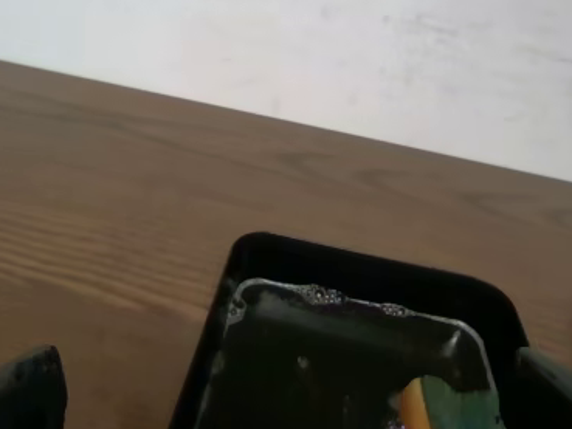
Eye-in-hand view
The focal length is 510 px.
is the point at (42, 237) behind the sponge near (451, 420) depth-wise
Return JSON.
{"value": true}
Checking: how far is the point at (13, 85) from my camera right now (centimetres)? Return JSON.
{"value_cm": 55.4}
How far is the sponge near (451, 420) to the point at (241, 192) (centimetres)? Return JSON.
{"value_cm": 26.7}
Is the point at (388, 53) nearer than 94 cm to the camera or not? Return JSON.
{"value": true}
